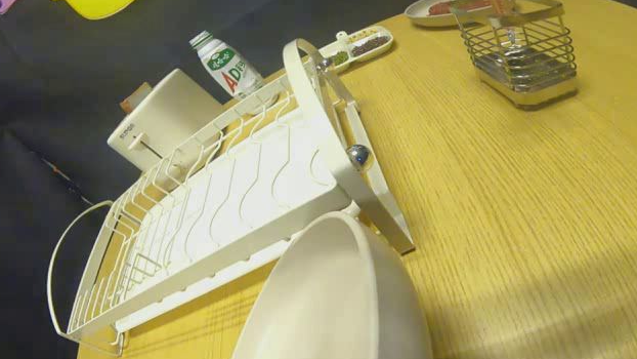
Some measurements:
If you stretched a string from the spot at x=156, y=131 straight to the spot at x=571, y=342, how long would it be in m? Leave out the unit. 0.521
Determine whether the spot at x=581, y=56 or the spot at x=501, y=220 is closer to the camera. spot at x=501, y=220
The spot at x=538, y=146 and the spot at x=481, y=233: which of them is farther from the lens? spot at x=538, y=146
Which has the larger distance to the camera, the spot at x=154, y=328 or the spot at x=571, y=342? spot at x=154, y=328
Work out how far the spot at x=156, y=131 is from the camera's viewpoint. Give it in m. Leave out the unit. 0.449
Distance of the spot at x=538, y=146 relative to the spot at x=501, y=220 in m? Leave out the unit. 0.080
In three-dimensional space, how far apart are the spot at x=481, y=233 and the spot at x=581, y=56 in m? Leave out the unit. 0.290
